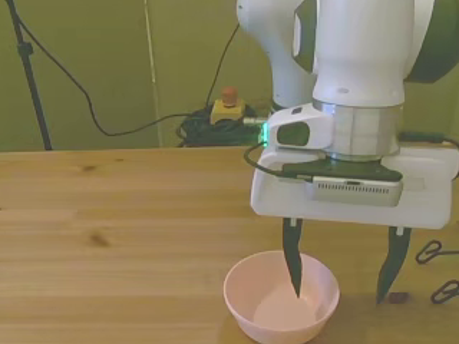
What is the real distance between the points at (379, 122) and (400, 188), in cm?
7.9
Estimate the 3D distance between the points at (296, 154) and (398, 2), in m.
0.162
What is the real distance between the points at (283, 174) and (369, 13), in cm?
17.4
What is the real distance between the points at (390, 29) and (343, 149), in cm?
11.2
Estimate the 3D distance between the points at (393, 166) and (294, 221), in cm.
11.4
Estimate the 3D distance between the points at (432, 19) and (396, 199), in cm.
18.3
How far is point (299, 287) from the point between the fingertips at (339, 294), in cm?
4.6
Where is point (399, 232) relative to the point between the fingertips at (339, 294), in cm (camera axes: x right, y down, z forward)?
5.0, -7.2, -5.0
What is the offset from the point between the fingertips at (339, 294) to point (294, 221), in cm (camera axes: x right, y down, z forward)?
-5.3, -8.2, -3.1
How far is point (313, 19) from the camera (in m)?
0.546
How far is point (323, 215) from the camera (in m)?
0.577
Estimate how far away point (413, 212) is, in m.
0.556
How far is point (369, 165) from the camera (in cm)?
54.0
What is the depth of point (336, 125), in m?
0.519
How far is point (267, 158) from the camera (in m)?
0.560
